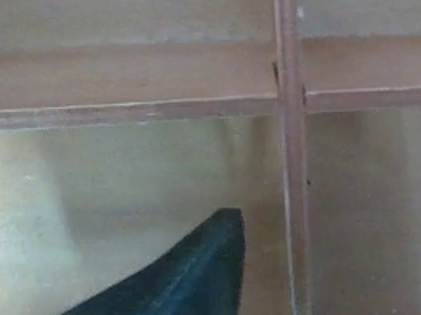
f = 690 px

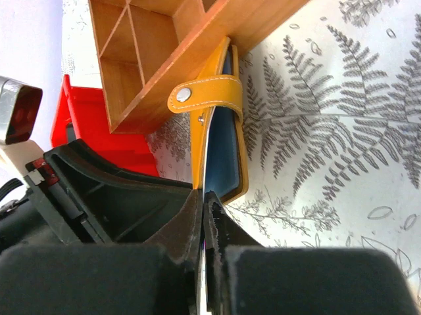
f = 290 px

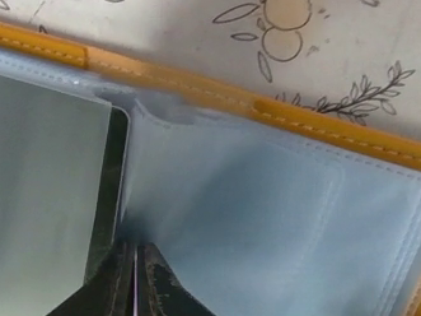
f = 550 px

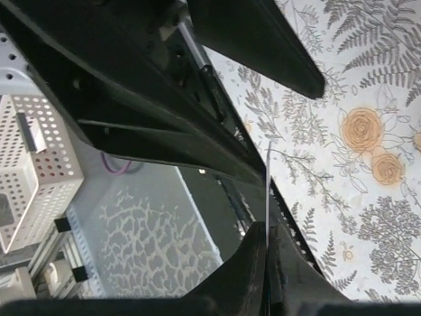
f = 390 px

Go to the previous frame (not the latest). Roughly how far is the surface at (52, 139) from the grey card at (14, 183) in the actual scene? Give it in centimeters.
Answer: 1.9 centimeters
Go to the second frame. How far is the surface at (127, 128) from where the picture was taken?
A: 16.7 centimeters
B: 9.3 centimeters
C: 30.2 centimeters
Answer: C
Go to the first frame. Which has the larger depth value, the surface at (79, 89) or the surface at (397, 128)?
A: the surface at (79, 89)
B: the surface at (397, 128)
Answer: B
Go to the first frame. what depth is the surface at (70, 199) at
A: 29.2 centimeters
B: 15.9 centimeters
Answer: B
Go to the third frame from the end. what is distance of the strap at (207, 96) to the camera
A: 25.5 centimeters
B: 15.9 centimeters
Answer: B
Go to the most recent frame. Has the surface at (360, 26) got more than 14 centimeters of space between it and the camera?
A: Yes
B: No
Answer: A
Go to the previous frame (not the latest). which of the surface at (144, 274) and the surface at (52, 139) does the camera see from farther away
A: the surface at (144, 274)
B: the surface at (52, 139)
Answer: B
